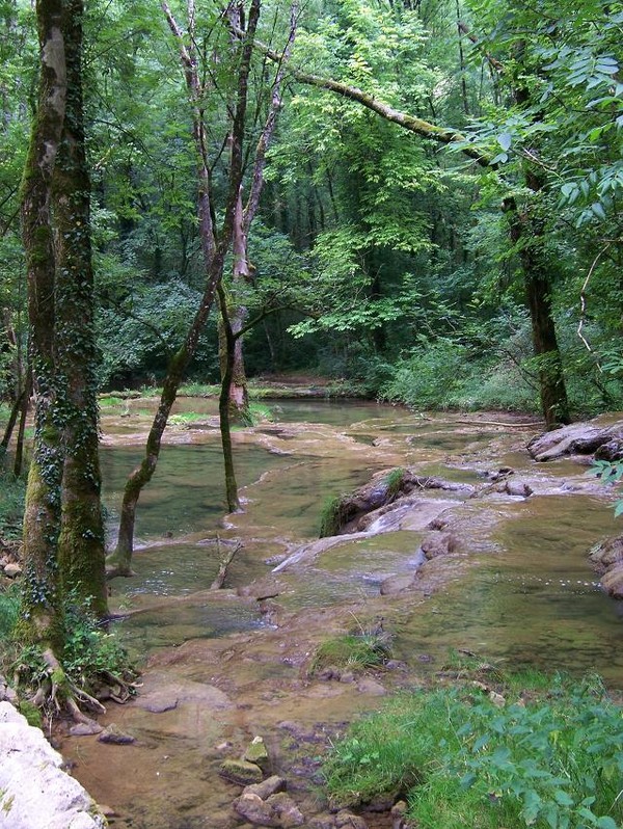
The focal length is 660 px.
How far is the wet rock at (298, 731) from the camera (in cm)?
391.8
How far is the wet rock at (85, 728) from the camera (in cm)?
381.6
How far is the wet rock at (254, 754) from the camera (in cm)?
358.4
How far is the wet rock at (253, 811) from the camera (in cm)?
317.0
